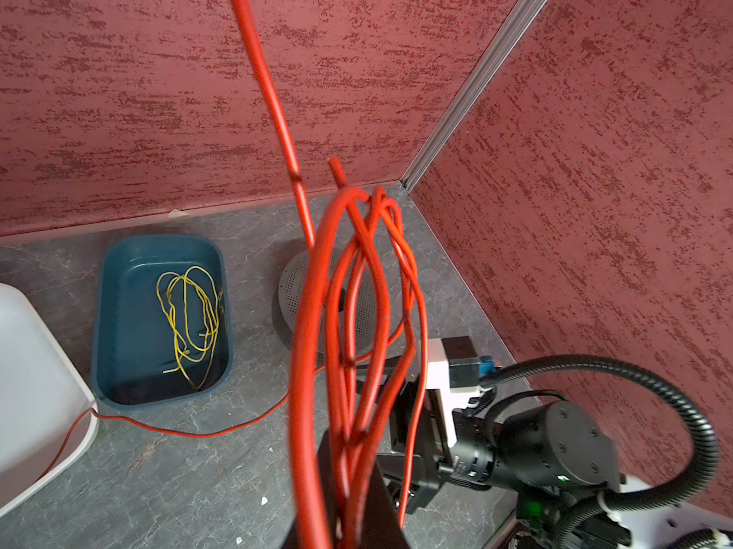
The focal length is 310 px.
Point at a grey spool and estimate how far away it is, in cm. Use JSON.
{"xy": [287, 300], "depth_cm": 51.8}
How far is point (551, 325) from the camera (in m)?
0.70
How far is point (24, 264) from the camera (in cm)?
46.1
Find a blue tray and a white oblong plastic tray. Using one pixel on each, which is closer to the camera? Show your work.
Blue tray: pixel (134, 355), depth ~ 45.5 cm
White oblong plastic tray: pixel (0, 393), depth ~ 38.5 cm
Depths: 38.5 < 45.5
Answer: white oblong plastic tray
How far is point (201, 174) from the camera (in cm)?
56.4
